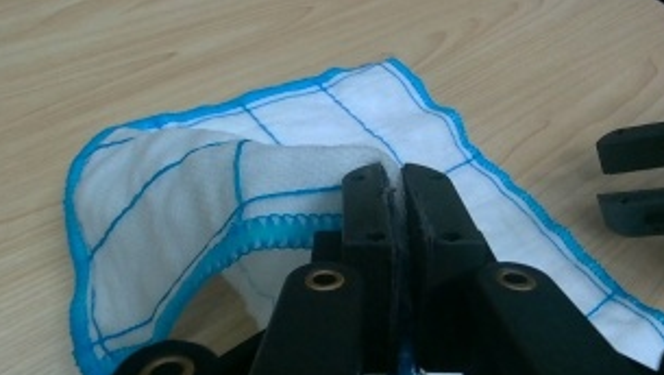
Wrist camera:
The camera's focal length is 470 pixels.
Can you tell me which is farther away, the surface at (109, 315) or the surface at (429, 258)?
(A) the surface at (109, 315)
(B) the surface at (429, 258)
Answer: A
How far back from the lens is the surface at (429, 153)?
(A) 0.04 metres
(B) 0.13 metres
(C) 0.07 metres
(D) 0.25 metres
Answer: D
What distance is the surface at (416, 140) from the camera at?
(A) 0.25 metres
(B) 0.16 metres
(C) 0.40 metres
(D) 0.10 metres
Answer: A
